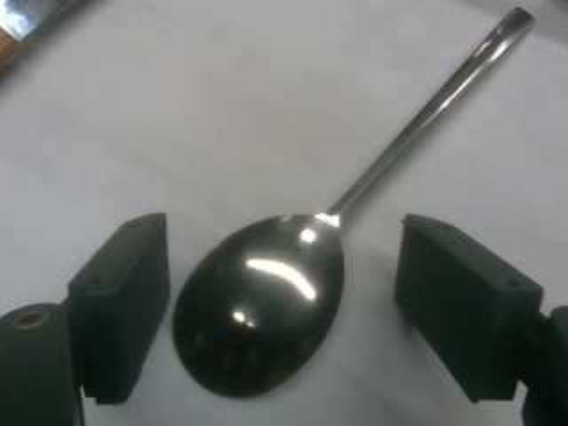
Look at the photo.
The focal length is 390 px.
Prompt: The surface at (165, 338) is less than 20 centimetres from camera, true?
Response: yes

Prompt: What is the true 3D distance from the spoon near (263, 311) to the surface at (352, 130)? (Unit: cm)
Response: ~7.0 centimetres

Prompt: Tell me the distance from the camera to the spoon near (263, 311). (Unit: cm)
Response: ~9.6 centimetres

Prompt: How far back from the lens is the surface at (384, 295)? (Unit: cm)
Response: ~10.7 centimetres

Prompt: Looking at this photo, would you say the surface at (389, 286) is nearer to the camera than the surface at (82, 295)?
Response: no

Prompt: Can you tell how far the surface at (70, 274) is from the camera? (Unit: cm)
Response: ~10.2 centimetres

Prompt: Let me know the depth of the surface at (386, 87). (Unit: cm)
Response: ~14.2 centimetres

